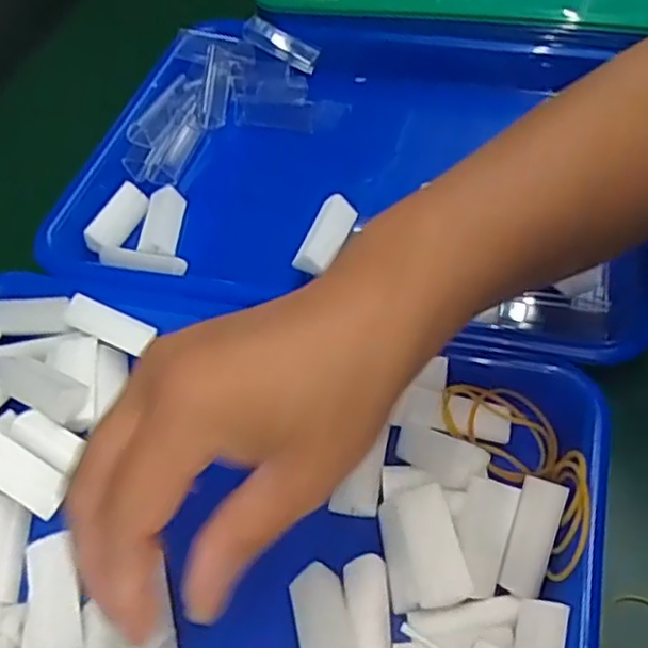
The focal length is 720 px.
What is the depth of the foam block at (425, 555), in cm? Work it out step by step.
Opposite edges: (415, 487), (435, 608)
True size ~ 5.0 cm
Size in pixels = sqrt((435 - 415)**2 + (608 - 487)**2) = 123 px
Depth = focal length * true size / size in pixels = 720 * 5.0 / 123 = 29.3 cm
